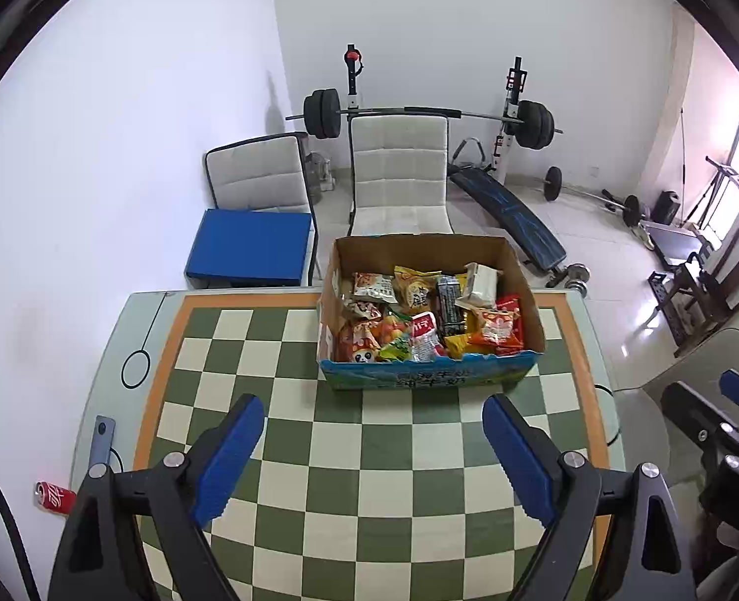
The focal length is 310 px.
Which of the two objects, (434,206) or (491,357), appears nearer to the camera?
(491,357)

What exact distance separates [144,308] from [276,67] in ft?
5.64

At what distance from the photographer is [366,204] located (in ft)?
4.24

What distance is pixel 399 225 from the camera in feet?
4.02

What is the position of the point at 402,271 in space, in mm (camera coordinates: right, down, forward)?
(63, -55, 568)

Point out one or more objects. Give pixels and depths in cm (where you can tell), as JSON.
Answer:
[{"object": "cardboard box", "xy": [427, 371], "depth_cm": 41.6}, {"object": "barbell rack", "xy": [429, 113]}, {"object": "blue cushion", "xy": [251, 244], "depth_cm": 101.7}, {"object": "green-and-cream checkered table", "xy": [369, 470], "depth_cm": 40.8}, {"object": "red can", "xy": [53, 496]}]

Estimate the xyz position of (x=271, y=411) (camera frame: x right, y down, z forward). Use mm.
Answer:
(-167, 187, 473)

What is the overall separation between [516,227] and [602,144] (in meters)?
1.39

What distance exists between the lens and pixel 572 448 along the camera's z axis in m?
0.39

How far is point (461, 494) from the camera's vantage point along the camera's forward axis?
14.63 inches

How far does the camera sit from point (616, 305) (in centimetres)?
142.2

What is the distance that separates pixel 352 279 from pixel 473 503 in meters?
0.47

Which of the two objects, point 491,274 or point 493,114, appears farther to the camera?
point 493,114

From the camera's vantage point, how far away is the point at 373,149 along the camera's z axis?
3.663 feet

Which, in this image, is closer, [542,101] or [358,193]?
[358,193]

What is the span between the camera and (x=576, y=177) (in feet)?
6.65

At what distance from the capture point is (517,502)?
0.35 meters

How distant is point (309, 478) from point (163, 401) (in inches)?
13.24
